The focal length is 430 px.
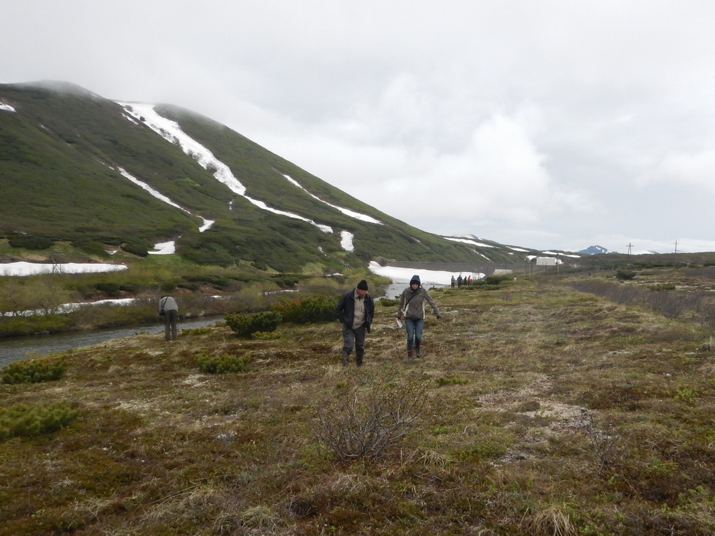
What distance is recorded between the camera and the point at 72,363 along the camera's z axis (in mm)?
14776

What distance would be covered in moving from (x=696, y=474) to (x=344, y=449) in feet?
12.7

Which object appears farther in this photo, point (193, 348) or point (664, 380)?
point (193, 348)

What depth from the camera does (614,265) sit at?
6778cm

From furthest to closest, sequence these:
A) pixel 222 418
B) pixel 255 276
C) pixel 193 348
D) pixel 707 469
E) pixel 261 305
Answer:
1. pixel 255 276
2. pixel 261 305
3. pixel 193 348
4. pixel 222 418
5. pixel 707 469

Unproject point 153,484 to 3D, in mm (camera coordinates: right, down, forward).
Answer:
(-2397, 2537, 5101)

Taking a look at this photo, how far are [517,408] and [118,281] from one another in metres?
44.9

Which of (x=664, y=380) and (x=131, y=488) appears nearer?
(x=131, y=488)

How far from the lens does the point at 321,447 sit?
5848mm

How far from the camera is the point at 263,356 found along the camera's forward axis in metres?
13.9

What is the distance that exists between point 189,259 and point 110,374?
55.0m

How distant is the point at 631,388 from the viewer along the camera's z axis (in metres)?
7.68

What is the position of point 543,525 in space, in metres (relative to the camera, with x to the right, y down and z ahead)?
(1.66, 2.30, 3.84)

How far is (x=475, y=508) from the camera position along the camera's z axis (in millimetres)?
4218

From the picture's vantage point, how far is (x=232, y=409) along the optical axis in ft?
26.3

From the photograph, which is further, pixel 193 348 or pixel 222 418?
pixel 193 348

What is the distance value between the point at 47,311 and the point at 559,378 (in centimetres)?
3460

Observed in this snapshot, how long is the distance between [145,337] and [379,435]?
18185 mm

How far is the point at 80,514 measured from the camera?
14.8ft

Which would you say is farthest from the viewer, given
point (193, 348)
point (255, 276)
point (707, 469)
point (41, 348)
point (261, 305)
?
point (255, 276)

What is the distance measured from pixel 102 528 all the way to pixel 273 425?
3.02 m

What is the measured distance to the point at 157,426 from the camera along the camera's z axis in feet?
23.6

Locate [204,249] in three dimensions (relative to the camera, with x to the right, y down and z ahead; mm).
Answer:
(-24430, -2897, 69189)
